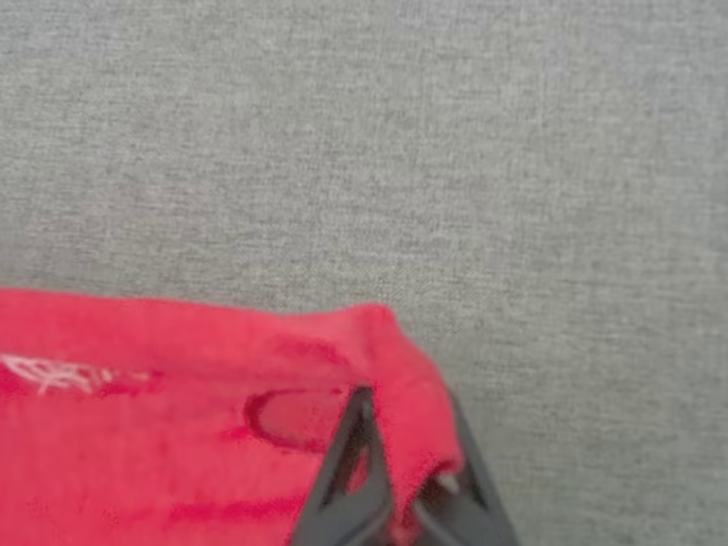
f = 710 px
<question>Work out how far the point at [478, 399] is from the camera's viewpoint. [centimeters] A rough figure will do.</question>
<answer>16 centimeters</answer>
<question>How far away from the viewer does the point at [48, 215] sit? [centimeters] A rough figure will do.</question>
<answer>20 centimeters</answer>
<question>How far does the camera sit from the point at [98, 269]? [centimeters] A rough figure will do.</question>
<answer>19 centimeters</answer>
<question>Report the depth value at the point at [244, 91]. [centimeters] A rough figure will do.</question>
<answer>20 centimeters</answer>
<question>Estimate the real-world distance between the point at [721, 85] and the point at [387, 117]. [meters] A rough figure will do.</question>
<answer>0.09 meters</answer>
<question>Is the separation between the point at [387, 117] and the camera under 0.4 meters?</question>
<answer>yes</answer>
